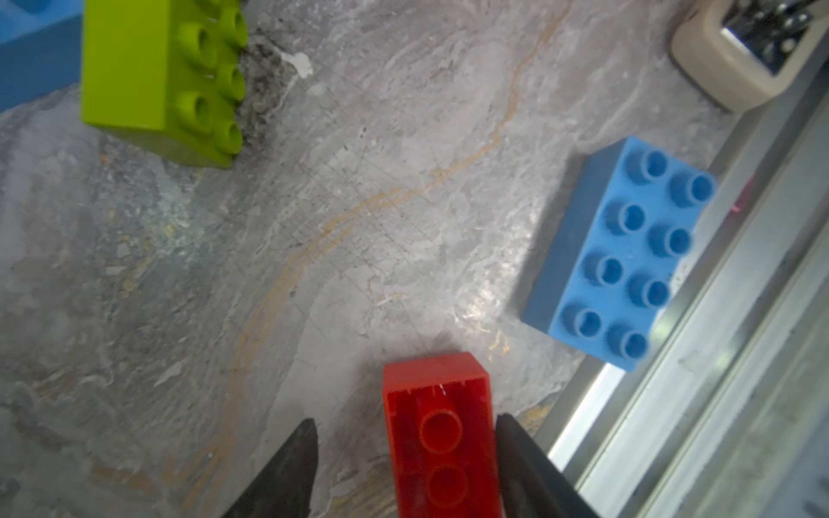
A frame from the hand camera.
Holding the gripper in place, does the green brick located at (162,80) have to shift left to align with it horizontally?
Nope.
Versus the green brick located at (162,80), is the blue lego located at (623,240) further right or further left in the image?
Right.
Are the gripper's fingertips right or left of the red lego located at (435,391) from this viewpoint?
Left.
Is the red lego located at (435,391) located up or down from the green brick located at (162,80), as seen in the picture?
Down.
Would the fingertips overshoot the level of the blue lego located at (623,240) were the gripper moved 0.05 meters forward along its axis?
Yep.
